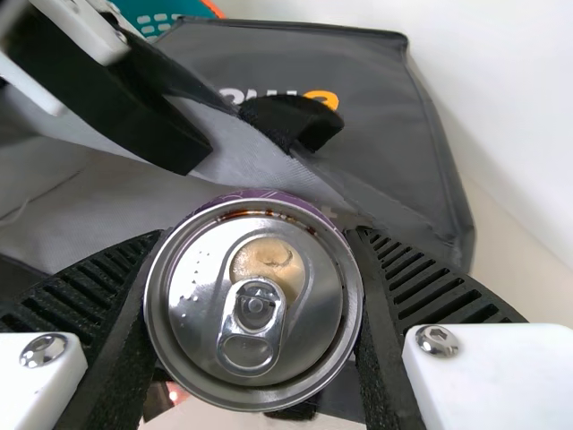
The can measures 5.5 cm across.
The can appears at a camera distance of 8.6 cm.
